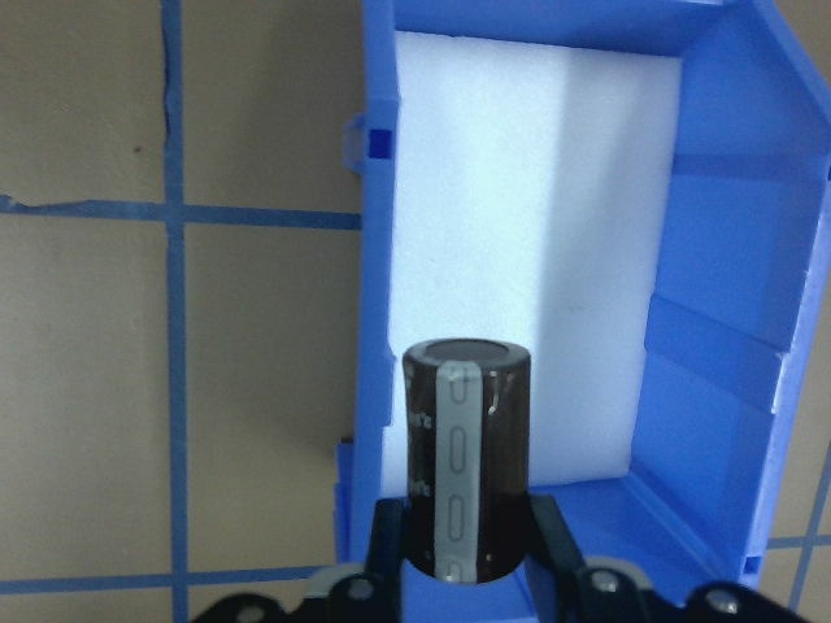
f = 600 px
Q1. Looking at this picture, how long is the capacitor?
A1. I'd say 5.7 cm.

